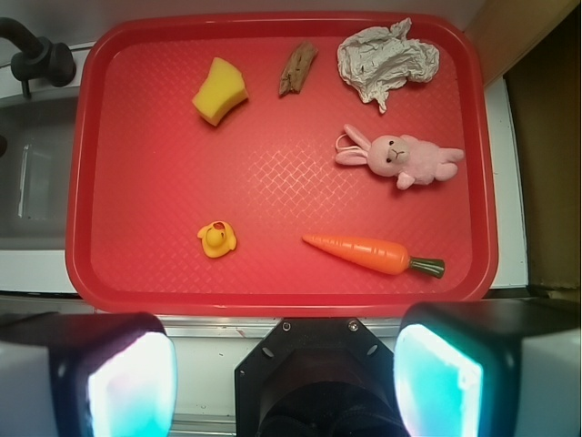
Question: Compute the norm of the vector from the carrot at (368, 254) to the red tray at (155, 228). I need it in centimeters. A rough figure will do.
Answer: 21cm.

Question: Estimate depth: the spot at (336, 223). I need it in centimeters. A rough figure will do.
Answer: 30cm.

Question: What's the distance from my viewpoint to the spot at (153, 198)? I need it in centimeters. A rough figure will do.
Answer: 30cm.

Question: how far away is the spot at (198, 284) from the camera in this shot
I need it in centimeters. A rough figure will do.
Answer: 30cm.

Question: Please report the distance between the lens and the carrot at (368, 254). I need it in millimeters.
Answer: 270mm.

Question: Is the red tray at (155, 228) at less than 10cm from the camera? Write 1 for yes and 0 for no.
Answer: 0

